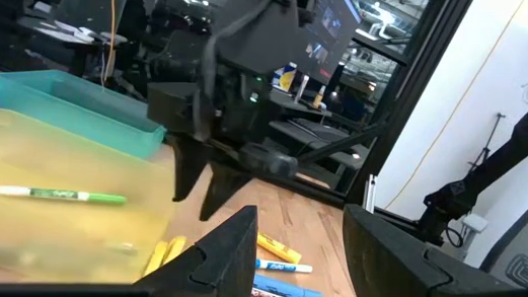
From the camera, which is not to the left of the other, the blue marker at (281, 288) or the green-and-white marker at (3, 190)?
Answer:
The blue marker
To push the blue marker at (281, 288) closer to the green-and-white marker at (3, 190), which way in the camera image should the gripper shove it, left or right?
Answer:
Left
